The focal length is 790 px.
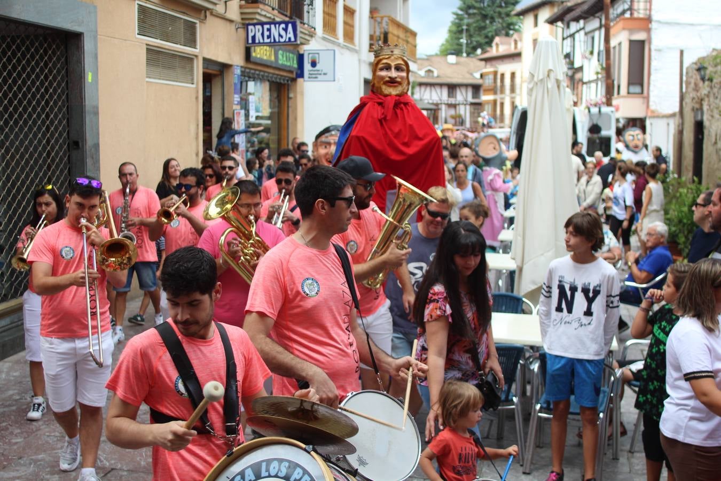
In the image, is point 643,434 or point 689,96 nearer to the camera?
point 643,434

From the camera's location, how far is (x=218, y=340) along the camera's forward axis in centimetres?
289

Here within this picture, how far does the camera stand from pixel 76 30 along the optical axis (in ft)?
28.7

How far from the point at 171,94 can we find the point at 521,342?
24.7 feet

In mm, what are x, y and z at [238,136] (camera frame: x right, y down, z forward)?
(-2217, -1887, 14430)

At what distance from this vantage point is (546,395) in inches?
203

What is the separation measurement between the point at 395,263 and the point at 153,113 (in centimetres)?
732

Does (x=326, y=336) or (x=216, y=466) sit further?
(x=326, y=336)

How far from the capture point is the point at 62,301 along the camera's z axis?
5023 mm

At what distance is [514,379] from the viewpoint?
571 centimetres

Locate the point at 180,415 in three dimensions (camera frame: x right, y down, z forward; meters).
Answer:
(-0.63, 0.61, 2.79)

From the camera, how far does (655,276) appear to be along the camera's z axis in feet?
24.0

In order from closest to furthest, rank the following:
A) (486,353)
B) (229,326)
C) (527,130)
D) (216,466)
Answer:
(216,466) → (229,326) → (486,353) → (527,130)

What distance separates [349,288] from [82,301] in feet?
7.38

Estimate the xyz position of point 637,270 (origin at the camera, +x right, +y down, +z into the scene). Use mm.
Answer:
(2621, 286, 7520)

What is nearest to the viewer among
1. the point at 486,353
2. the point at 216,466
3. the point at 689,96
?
the point at 216,466

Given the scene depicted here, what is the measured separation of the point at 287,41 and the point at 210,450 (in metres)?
11.8

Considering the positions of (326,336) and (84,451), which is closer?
(326,336)

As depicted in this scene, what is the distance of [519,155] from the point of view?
20609 millimetres

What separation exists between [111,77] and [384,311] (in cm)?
606

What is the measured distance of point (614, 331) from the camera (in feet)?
17.0

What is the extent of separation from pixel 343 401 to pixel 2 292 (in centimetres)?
602

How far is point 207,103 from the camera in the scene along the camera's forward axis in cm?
1399
